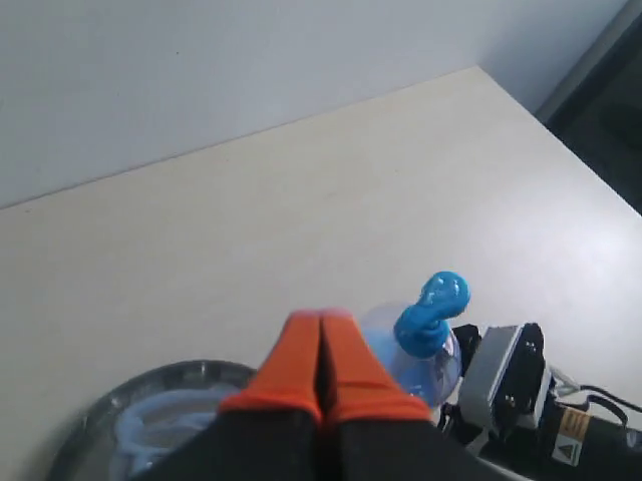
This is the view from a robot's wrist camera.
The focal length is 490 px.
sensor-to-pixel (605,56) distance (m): 1.205
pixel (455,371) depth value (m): 0.359
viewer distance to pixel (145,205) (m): 0.587
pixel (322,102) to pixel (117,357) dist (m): 0.442
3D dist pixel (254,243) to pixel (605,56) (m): 1.067
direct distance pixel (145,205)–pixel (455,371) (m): 0.400
